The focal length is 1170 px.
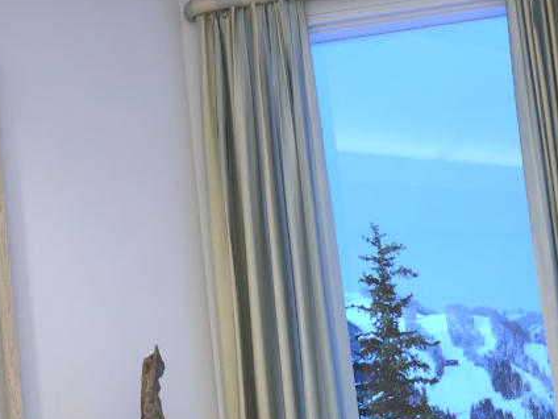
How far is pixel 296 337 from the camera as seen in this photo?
3343 mm

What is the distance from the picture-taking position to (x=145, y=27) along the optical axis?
355cm

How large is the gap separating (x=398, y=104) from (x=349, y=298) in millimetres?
589

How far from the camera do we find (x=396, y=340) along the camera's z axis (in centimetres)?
338

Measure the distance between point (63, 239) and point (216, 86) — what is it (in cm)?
63

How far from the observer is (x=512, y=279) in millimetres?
3325

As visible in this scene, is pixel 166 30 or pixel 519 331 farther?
pixel 166 30

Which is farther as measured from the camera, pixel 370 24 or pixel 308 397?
pixel 370 24

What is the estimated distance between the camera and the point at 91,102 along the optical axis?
341cm

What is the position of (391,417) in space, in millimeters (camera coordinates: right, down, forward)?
(323, 599, 3341)

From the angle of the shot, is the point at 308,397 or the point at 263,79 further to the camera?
the point at 263,79

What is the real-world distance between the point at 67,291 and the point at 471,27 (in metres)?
1.39

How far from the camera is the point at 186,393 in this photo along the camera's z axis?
3.35 m

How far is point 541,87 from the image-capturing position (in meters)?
3.27

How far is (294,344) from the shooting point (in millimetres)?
3333

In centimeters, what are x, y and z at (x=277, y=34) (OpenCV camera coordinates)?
(0, -50, 348)

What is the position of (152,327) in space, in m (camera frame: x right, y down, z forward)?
(-0.36, 0.33, 3.35)

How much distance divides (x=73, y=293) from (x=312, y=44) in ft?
3.39

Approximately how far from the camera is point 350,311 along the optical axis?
342 cm

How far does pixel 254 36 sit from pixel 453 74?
1.92ft

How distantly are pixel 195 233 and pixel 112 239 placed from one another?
0.84 ft
